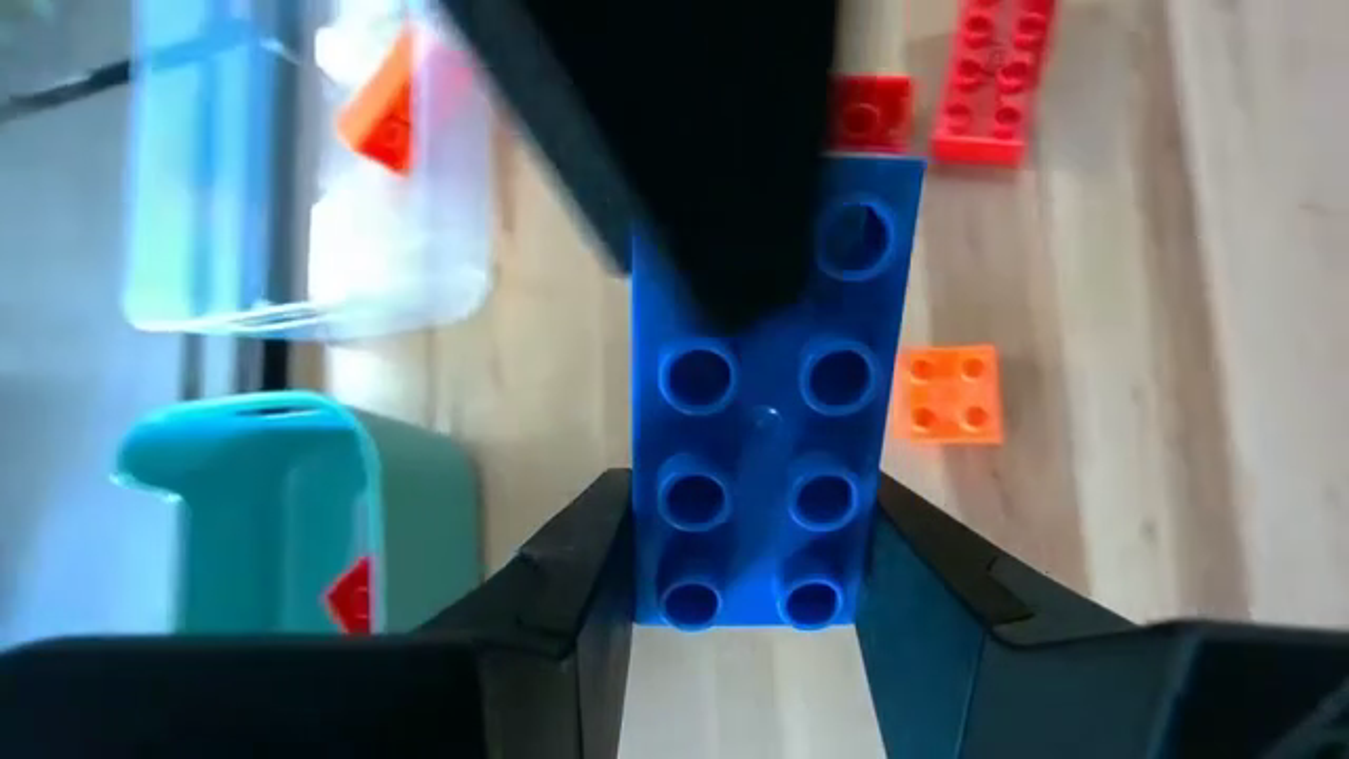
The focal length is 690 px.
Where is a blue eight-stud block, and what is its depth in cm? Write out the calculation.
Location: (761, 401)
Edge pixels: (633, 393), (888, 393)
Size in pixels = 888 - 633 = 255 px
Physical size ~ 3.0 cm
Depth = focal length * physical size / size in pixels = 690 * 3.0 / 255 = 8.1 cm
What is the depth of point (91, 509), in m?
0.430
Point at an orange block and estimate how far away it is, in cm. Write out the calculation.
Location: (949, 399)
Edge pixels: (947, 348), (947, 443)
Size in pixels = 443 - 348 = 95 px
Physical size ~ 3.2 cm
Depth = focal length * physical size / size in pixels = 690 * 3.2 / 95 = 23.2 cm
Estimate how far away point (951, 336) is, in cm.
24.7
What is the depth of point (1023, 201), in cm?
24.4
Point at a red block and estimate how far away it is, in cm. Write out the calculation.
Location: (981, 129)
Edge pixels: (949, 69), (1035, 89)
Size in pixels = sqrt((1035 - 949)**2 + (89 - 69)**2) = 88 px
Physical size ~ 2.9 cm
Depth = focal length * physical size / size in pixels = 690 * 2.9 / 88 = 22.7 cm
